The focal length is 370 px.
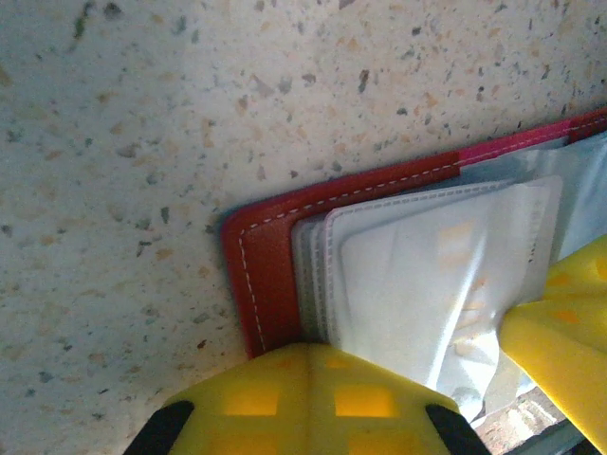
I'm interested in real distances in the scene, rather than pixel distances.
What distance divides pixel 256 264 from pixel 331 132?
31mm

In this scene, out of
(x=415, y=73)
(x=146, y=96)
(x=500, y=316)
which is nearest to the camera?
(x=146, y=96)

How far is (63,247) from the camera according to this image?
0.060 meters

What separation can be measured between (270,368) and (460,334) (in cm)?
5.6

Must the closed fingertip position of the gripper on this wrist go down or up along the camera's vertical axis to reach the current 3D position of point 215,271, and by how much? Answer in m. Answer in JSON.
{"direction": "up", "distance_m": 0.025}

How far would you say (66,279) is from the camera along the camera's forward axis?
2.45 inches

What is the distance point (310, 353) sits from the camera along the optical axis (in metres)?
0.082

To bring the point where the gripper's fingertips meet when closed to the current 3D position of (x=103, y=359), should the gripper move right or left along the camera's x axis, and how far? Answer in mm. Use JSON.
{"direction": "left", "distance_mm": 40}

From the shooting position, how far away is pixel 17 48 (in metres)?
0.048

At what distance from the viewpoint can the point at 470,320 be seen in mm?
100

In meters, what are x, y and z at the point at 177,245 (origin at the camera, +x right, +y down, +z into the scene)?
(-0.024, 0.004, 0.069)

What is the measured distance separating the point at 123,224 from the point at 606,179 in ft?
0.453

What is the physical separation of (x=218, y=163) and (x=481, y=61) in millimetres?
66

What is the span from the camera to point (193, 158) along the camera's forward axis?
0.064 metres

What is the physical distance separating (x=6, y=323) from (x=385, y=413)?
6.8 centimetres

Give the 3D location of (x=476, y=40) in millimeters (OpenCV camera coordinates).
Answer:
(39, -42, 82)

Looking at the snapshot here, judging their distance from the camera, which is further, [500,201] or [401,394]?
[500,201]

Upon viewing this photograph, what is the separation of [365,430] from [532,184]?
0.068 meters

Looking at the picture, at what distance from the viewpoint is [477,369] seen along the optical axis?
11.0 centimetres

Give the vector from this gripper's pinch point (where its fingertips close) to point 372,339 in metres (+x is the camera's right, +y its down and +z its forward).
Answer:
(0.015, -0.007, -0.005)

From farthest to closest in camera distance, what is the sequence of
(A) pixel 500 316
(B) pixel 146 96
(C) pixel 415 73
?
1. (A) pixel 500 316
2. (C) pixel 415 73
3. (B) pixel 146 96

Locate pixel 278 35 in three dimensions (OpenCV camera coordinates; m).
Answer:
(-0.004, -0.033, 0.062)

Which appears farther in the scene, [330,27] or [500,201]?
[500,201]

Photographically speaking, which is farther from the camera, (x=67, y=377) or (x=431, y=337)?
(x=431, y=337)

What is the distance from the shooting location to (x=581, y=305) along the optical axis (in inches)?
3.59

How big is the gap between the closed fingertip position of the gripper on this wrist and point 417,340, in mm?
29

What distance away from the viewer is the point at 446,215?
8.3cm
